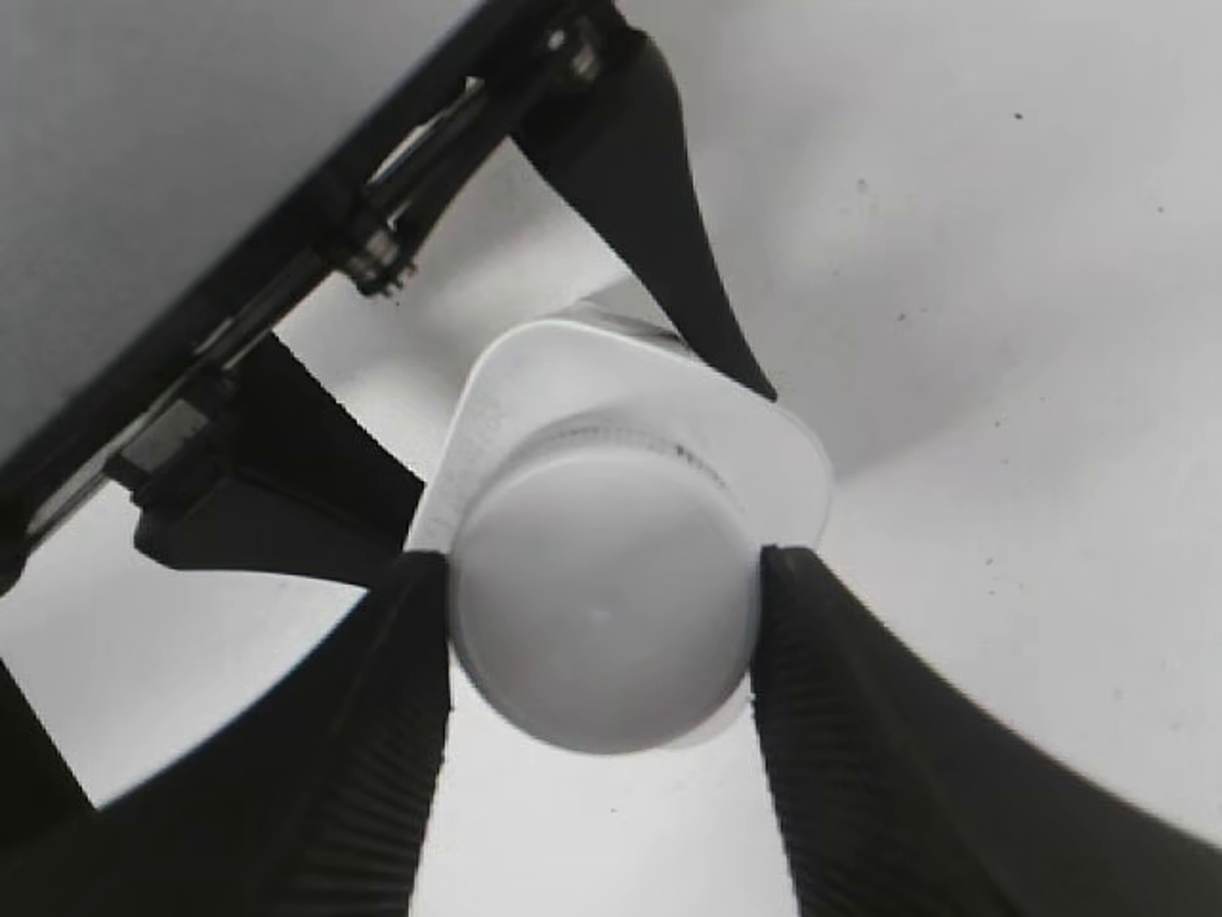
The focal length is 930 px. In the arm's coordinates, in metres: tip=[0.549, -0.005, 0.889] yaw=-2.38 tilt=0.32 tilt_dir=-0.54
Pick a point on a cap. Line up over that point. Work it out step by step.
Cap: pixel (600, 610)
Going straight down, the gripper lands at: (606, 620)
Gap right in the image ≈ 0.000 m
Gap up in the image ≈ 0.003 m
Image right, in the arm's axes = (cos(yaw), sin(yaw)) = (cos(-2.38), sin(-2.38)) = (-0.724, -0.690)
Image up, in the arm's axes = (-sin(yaw), cos(yaw)) = (0.690, -0.724)
Move = gap right · image right + gap up · image up = 0.000 · (-0.724, -0.690) + 0.003 · (0.690, -0.724) = (0.002, -0.002) m
Target = tip + move = (0.549, -0.005) + (0.002, -0.002) = (0.551, -0.007) m
Distance to move = √(0.002² + (-0.002)²) = 0.003 m
Lined up to begin with (within 0.02 m)? 0.003 < 0.02, so yes
